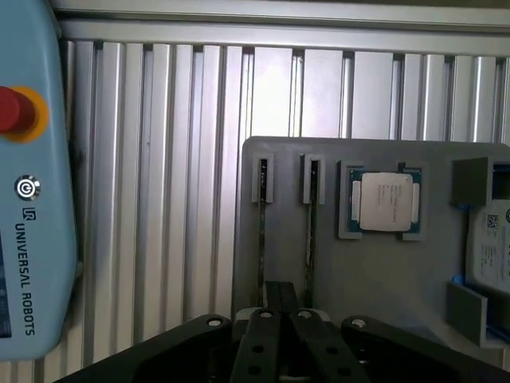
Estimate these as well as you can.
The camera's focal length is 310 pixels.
**Question:** To keep the square silver processor chip at pixel (386, 191) from colliding with the red button at pixel (18, 115), which sideways direction in the image should it not be moved, right or left?
**Answer:** left

**Question:** If this photo were rotated a quarter turn clockwise, which part would the square silver processor chip at pixel (386, 191) end up in, top or bottom?
**Answer:** bottom

**Question:** If you kept only the pixel columns with index above width / 2, would the red button at pixel (18, 115) still be visible?
**Answer:** no

**Question:** If the items were numbered upward starting from the bottom of the picture, which of the square silver processor chip at pixel (386, 191) or the red button at pixel (18, 115) gets the larger number?
**Answer:** the red button

